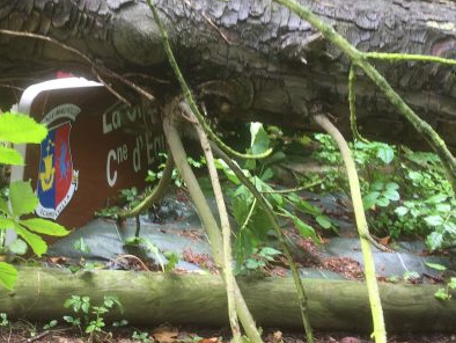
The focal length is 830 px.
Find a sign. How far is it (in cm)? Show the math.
Location: (86, 148)
Endpoints: (43, 217), (117, 99)
Size in the image = √((117 − 43)² + (217 − 99)²) = 139 px
Actual size ≈ 29.0 cm
Distance from the camera = focal length × actual size / size in the image = 830 × 29.0 / 139 = 173.2 cm
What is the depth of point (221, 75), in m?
1.360
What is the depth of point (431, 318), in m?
1.657
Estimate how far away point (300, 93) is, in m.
1.349
